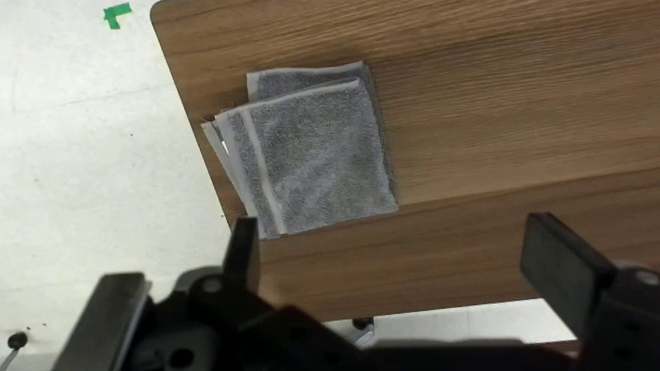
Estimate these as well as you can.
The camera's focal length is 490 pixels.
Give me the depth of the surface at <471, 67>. In camera coordinates, the surface at <471, 67> has a depth of 48.3 cm.
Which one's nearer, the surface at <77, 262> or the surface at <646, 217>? In the comparison between the surface at <77, 262> and the surface at <646, 217>, the closer to the camera is the surface at <646, 217>.
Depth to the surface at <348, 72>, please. In this image, the depth of the surface at <348, 72> is roughly 47.6 cm.
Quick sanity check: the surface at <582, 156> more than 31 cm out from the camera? Yes
